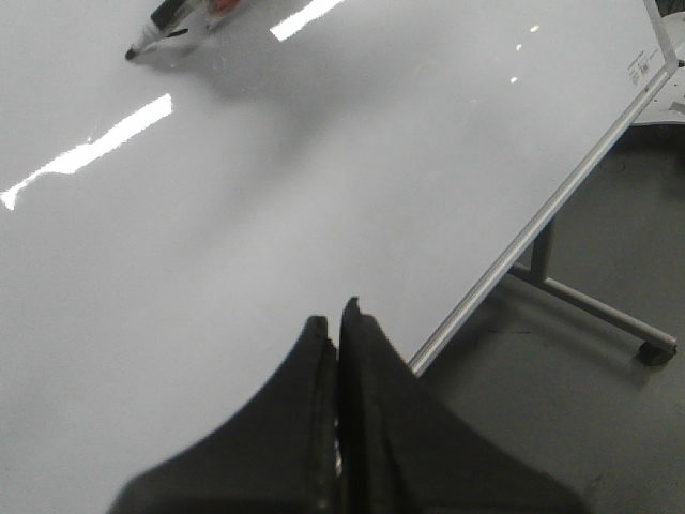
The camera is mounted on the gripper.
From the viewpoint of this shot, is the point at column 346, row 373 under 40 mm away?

No.

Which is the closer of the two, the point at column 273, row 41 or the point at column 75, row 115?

The point at column 75, row 115.

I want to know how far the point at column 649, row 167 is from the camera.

Approx. 1685 mm.

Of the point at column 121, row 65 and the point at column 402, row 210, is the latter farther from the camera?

Yes.

